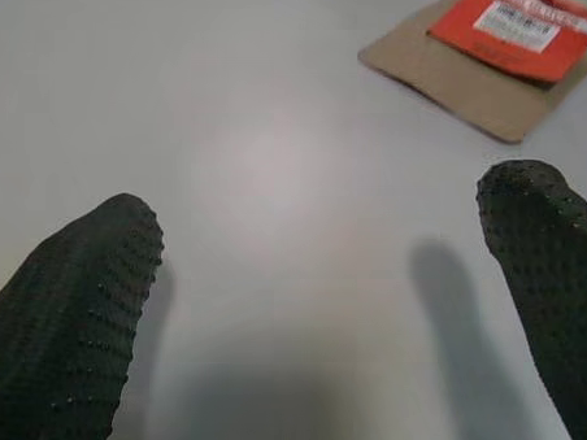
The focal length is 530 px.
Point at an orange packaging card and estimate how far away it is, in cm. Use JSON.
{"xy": [509, 22], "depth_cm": 20.9}
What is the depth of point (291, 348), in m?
0.118
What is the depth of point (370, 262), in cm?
13.2
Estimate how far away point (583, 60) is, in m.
0.208
